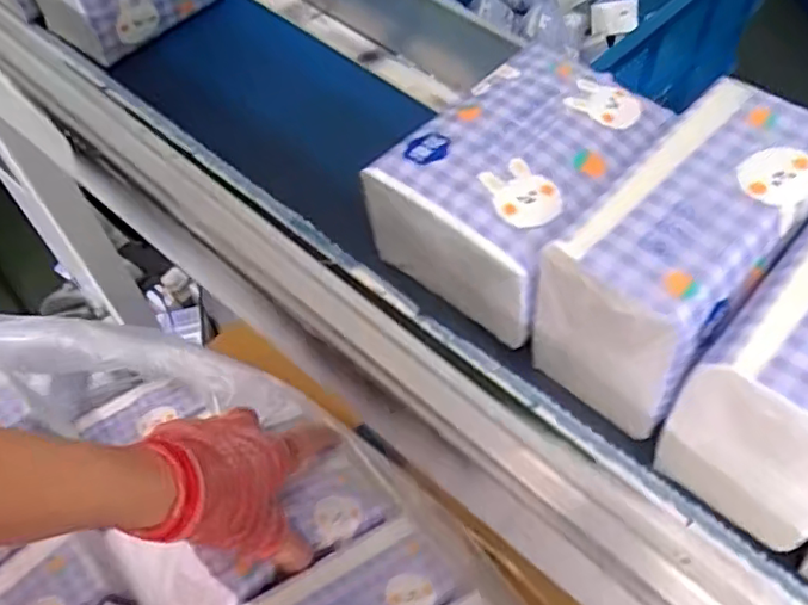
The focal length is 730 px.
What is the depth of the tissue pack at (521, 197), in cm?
33.5
